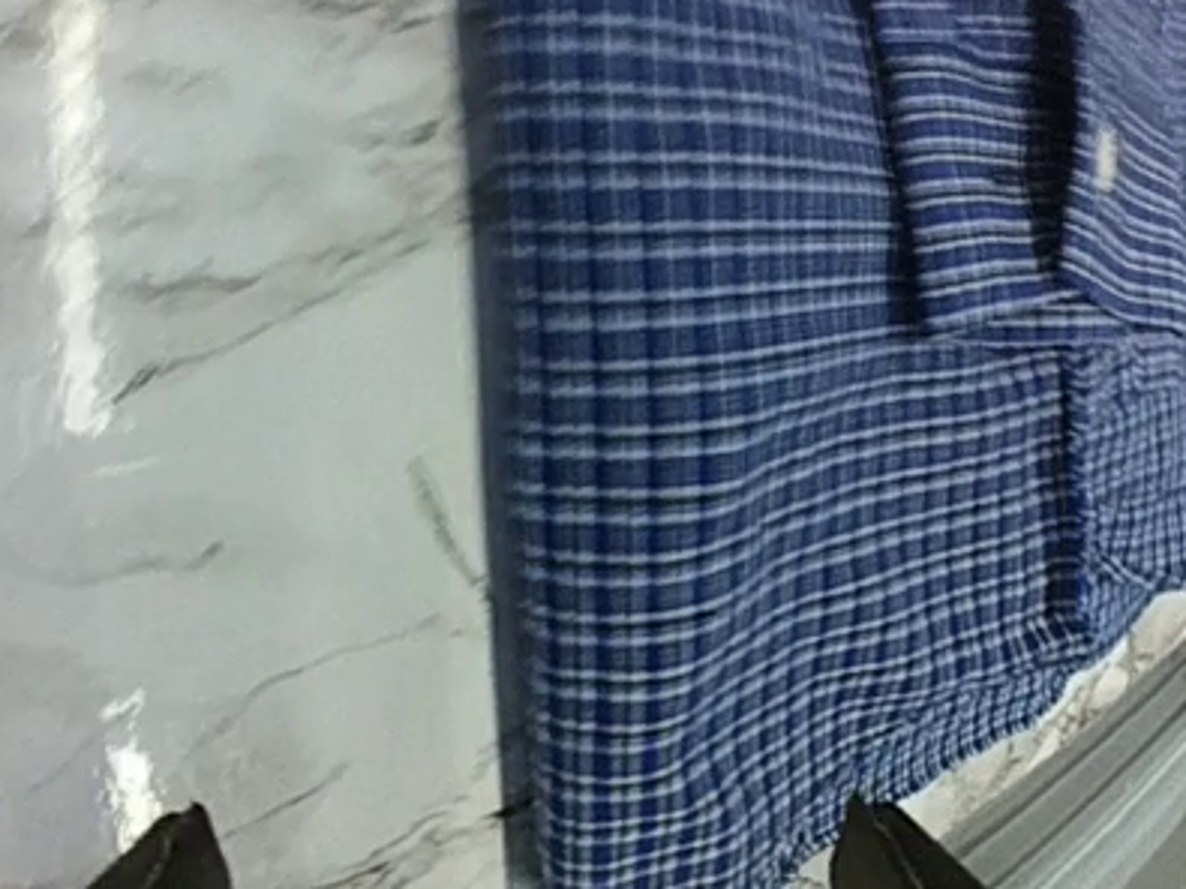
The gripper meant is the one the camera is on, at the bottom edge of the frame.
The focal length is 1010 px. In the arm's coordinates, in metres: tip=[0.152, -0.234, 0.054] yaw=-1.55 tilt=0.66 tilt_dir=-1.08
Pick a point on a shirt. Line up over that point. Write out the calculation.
Shirt: pixel (851, 19)
Going straight down, the gripper lands at: (322, 680)
Gap right in the image: about 0.095 m
Gap up in the image: about 0.096 m
Image right, in the arm's axes = (cos(yaw), sin(yaw)) = (cos(-1.55), sin(-1.55)) = (0.021, -1.000)
Image up, in the arm's axes = (-sin(yaw), cos(yaw)) = (1.000, 0.021)
Move = gap right * image right + gap up * image up = 0.095 * (0.021, -1.000) + 0.096 * (1.000, 0.021) = (0.098, -0.093) m
New position = tip + move = (0.152, -0.234) + (0.098, -0.093) = (0.250, -0.327) m
Distance to move = sqrt(0.098^2 + (-0.093)^2) = 0.135 m
Lined up to begin with (within 0.02 m)? 0.135 >= 0.02, so no
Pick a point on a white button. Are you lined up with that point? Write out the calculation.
White button: pixel (1106, 133)
Going straight down, the gripper lands at: (322, 680)
Gap right in the image: about 0.161 m
Gap up in the image: about 0.080 m
Image right, in the arm's axes = (cos(yaw), sin(yaw)) = (cos(-1.55), sin(-1.55)) = (0.021, -1.000)
Image up, in the arm's axes = (-sin(yaw), cos(yaw)) = (1.000, 0.021)
Move = gap right * image right + gap up * image up = 0.161 * (0.021, -1.000) + 0.080 * (1.000, 0.021) = (0.083, -0.159) m
New position = tip + move = (0.152, -0.234) + (0.083, -0.159) = (0.235, -0.393) m
Distance to move = sqrt(0.083^2 + (-0.159)^2) = 0.179 m
Lined up (within 0.02 m)? 0.179 >= 0.02, so no
